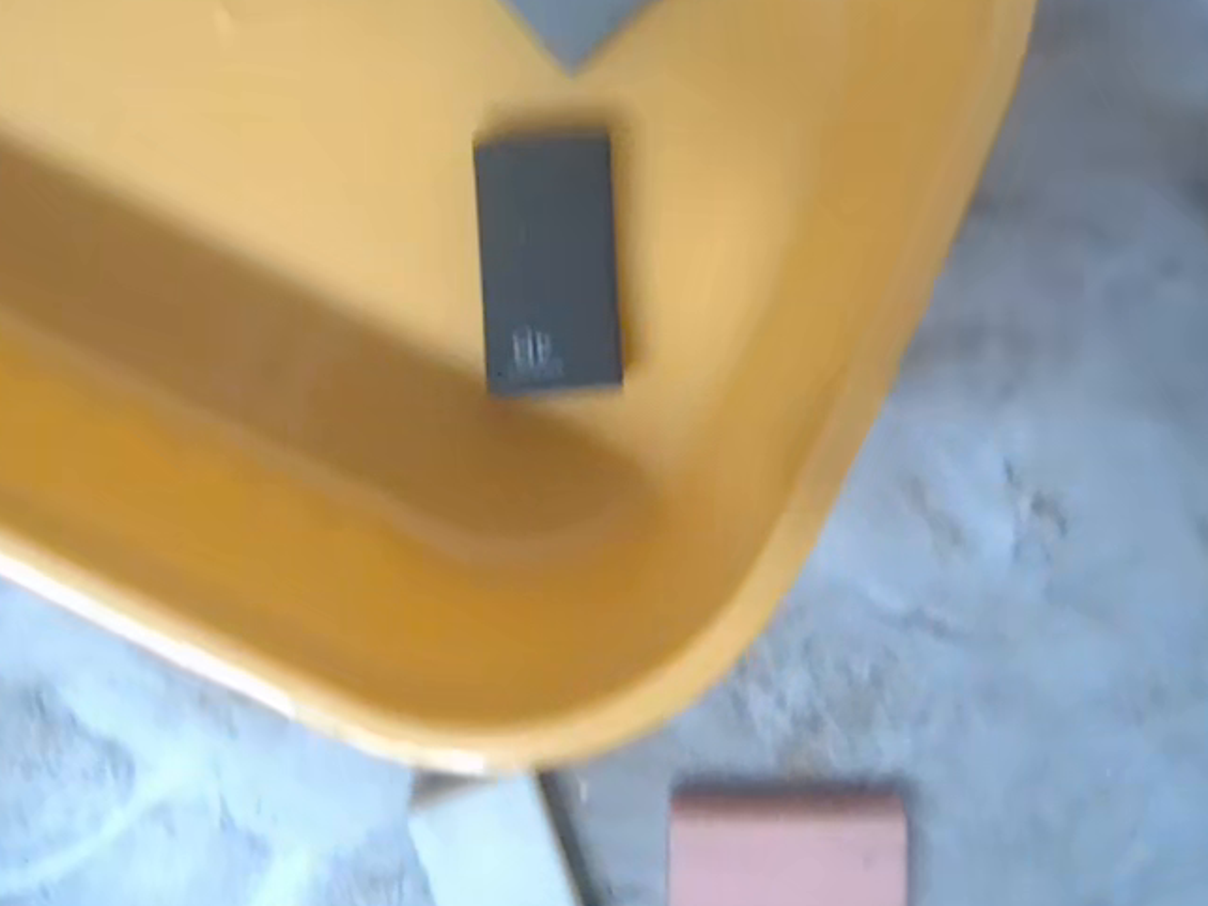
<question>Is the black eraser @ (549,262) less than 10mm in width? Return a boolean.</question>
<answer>false</answer>
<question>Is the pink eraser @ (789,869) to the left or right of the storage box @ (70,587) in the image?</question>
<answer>right</answer>
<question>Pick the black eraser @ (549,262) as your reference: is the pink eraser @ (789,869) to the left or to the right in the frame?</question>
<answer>right</answer>
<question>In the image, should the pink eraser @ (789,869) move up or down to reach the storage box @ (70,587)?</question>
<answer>up</answer>
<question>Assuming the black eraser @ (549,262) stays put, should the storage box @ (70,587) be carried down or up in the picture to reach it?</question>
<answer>up</answer>
